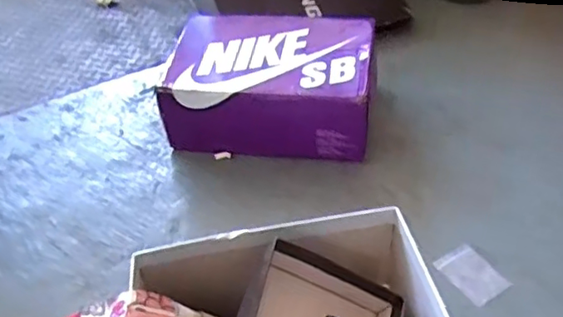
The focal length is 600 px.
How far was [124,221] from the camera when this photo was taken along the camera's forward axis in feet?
2.820

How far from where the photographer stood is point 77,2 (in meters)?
1.317

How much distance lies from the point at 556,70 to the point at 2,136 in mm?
979

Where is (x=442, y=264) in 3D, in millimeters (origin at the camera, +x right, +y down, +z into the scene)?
(206, 136, 772)

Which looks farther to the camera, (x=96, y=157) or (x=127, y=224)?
(x=96, y=157)

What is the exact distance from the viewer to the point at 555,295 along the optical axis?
733mm

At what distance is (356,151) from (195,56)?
0.289 metres

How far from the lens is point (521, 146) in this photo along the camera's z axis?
94.6 cm

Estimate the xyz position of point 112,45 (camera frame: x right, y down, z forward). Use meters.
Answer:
(-0.335, -0.225, 1.201)

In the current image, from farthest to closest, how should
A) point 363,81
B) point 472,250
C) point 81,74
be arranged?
1. point 81,74
2. point 363,81
3. point 472,250

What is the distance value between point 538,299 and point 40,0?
3.861 feet

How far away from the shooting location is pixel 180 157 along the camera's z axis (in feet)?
3.135

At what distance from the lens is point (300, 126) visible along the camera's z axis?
895 mm

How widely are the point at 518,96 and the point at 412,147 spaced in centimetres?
24.8

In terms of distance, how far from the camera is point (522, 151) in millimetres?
941

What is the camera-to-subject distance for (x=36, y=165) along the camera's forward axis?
37.60 inches

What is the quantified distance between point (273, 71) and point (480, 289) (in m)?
0.427

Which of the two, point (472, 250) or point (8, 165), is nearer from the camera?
point (472, 250)

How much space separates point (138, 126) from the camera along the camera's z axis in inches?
39.96

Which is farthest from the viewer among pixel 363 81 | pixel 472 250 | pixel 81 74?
pixel 81 74

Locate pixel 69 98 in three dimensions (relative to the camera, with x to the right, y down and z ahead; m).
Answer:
(-0.379, -0.107, 1.082)

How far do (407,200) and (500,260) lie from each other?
15.1 centimetres
